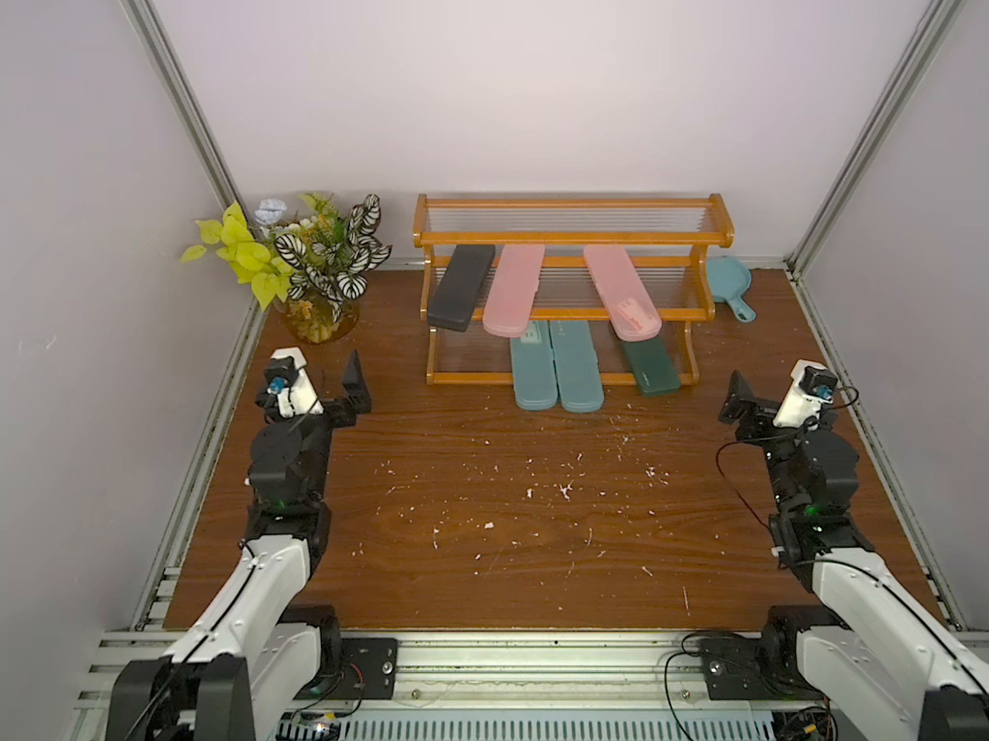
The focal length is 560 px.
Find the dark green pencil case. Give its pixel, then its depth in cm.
(656, 373), 100.6 cm
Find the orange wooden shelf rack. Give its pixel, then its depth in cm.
(617, 286), 96.0 cm
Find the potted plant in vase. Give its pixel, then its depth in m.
(309, 266), 0.879 m
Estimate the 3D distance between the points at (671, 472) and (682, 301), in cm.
32.8
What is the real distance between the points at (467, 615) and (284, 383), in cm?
42.6
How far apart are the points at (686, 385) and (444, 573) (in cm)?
52.4
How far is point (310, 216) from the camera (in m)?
0.996
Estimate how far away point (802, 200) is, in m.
1.118
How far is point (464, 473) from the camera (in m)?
0.932
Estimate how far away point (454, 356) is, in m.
1.244
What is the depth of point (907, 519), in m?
0.922
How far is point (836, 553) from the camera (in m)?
0.594
